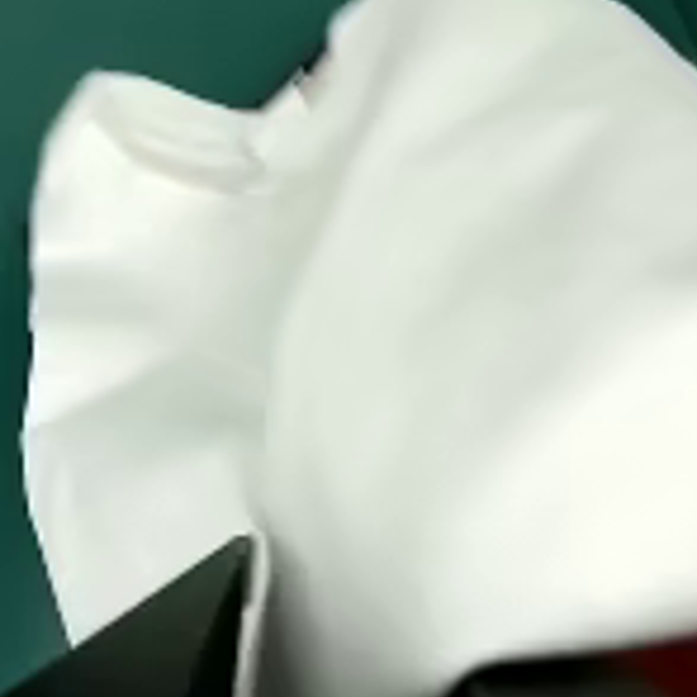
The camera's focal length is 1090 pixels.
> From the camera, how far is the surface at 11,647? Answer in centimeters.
about 48.1 cm
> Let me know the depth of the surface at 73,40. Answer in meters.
about 0.510 m
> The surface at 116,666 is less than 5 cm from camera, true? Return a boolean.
false
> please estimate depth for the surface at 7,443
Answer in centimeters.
about 49.5 cm
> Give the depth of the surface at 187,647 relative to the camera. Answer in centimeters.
about 12.7 cm
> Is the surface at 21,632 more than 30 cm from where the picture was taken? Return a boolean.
true
